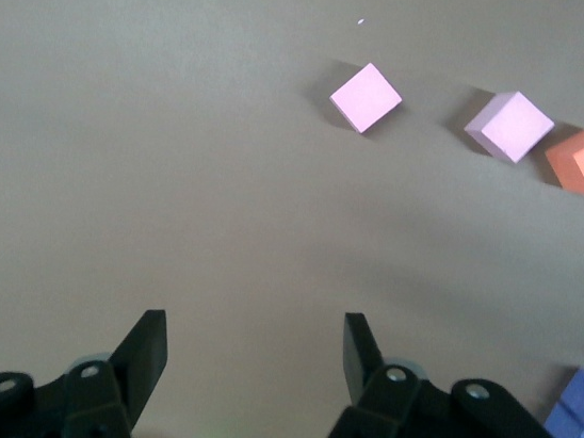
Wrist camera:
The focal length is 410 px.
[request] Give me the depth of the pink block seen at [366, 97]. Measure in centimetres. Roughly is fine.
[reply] Approximately 50 cm
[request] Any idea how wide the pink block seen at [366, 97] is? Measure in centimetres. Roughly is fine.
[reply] Approximately 7 cm
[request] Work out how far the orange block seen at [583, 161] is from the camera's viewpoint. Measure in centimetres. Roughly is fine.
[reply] Approximately 50 cm
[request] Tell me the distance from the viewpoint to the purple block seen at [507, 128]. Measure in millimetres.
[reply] Approximately 496 mm
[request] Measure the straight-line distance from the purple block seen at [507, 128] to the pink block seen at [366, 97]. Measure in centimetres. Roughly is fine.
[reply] Approximately 18 cm
